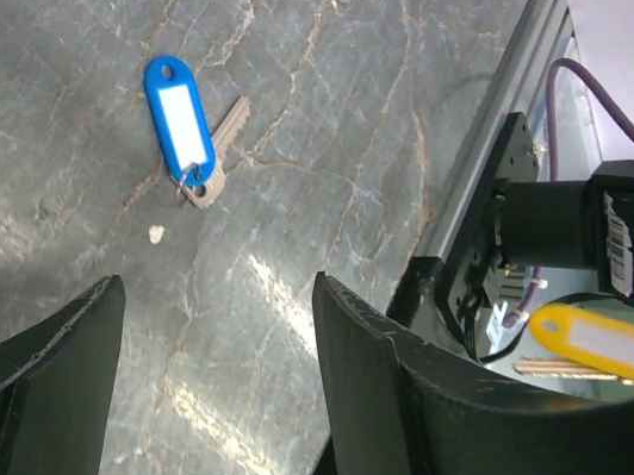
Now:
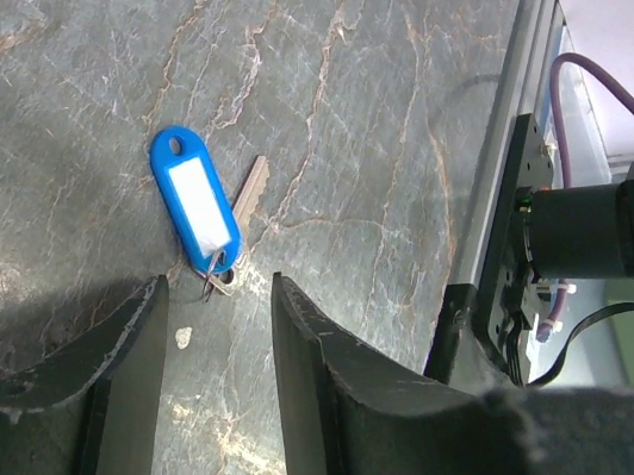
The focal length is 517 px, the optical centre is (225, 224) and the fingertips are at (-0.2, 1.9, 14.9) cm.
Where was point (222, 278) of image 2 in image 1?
[195, 192]
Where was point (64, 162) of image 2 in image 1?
[71, 67]
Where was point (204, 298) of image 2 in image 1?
[178, 205]
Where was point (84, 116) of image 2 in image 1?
[91, 32]
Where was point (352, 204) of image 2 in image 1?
[326, 157]
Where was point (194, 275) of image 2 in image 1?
[172, 184]
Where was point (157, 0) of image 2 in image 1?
out of view
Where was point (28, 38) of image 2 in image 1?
out of view
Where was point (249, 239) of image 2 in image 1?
[224, 166]
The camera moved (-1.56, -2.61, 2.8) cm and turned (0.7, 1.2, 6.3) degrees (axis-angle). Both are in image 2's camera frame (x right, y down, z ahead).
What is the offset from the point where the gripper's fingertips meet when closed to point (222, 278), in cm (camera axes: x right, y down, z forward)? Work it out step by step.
In image 1: (195, 192)
Lens distortion: small
With the camera's turn undone = (195, 192) rotated by (-0.7, -1.2, -6.3) degrees = (181, 202)
Disparity in y = 202 - 278 = -76 px
Pixels from centre = 202 - 224 = -22 px
Depth = (focal length * move down - pixels from centre * move ahead) / disparity = (517 * (-2.61) - (-22) * 2.8) / (-76) = (-1349.37 - (-61.6)) / (-76) = -1287.77 / (-76) = 16.9 cm
Right of the camera = (x - centre x) * depth / focal length = (222 - 225) * 16.9 / 517 = -0.1 cm
Down from the camera = (y - centre y) * depth / focal length = (278 - 224) * 16.9 / 517 = 1.8 cm
From the fingertips = (right, down, depth) - fingertips = (-0.1, 1.8, 16.9) - (-0.2, 1.9, 14.9) = (0.1, -0.1, 2.0) cm
Between the fingers? maybe
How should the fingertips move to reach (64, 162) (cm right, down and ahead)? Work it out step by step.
In image 1: (71, 67)
Lens distortion: small
With the camera's turn undone = (71, 67) rotated by (-0.7, -1.2, -6.3) degrees = (44, 91)
Disparity in y = 91 - 162 = -71 px
Pixels from centre = 91 - 224 = -133 px
Depth = (focal length * move down - pixels from centre * move ahead) / disparity = (517 * (-2.61) - (-133) * 2.8) / (-71) = (-1349.37 - (-372.4)) / (-71) = -976.97 / (-71) = 13.8 cm
Right of the camera = (x - centre x) * depth / focal length = (64 - 225) * 13.8 / 517 = -4.3 cm
Down from the camera = (y - centre y) * depth / focal length = (162 - 224) * 13.8 / 517 = -1.7 cm
From the fingertips = (right, down, depth) - fingertips = (-4.3, -1.7, 13.8) - (-0.2, 1.9, 14.9) = (-4.1, -3.6, -1.1) cm
Between the fingers? no
